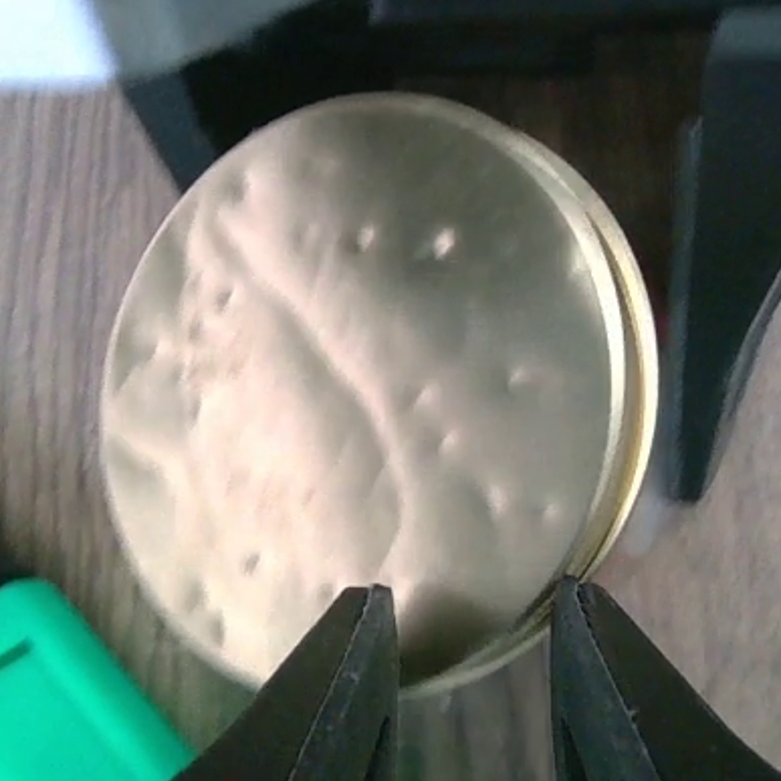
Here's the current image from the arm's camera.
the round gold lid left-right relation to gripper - left
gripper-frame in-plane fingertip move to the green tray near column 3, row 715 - 0.090 metres left, 0.055 metres down
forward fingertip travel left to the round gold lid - 0.024 metres
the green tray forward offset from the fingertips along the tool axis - 0.034 metres
